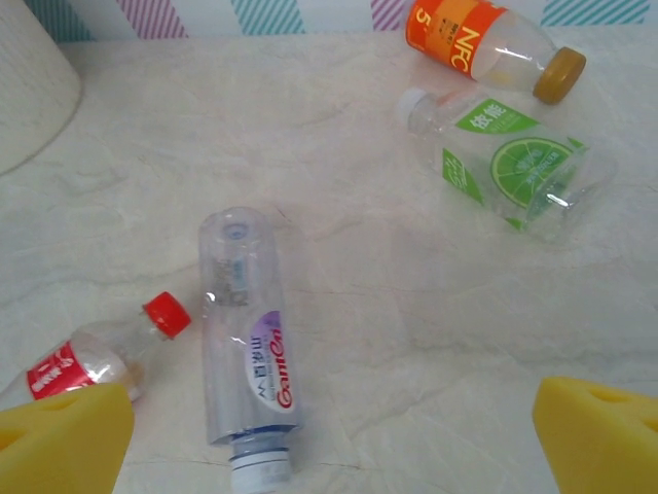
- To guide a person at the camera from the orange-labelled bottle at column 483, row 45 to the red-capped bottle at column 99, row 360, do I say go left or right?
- left
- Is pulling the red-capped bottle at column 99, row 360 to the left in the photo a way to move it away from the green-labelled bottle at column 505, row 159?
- yes
